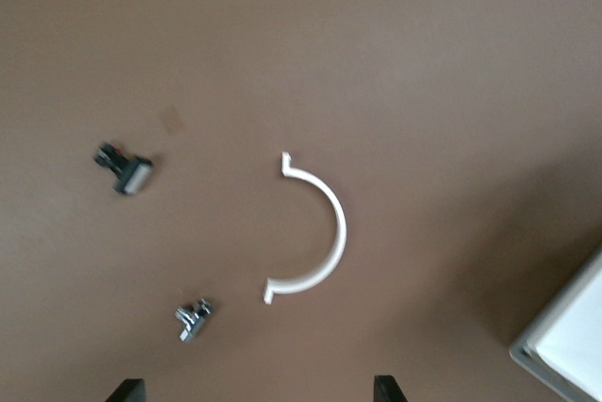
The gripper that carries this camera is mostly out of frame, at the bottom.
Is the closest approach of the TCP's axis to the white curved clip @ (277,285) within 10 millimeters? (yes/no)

no

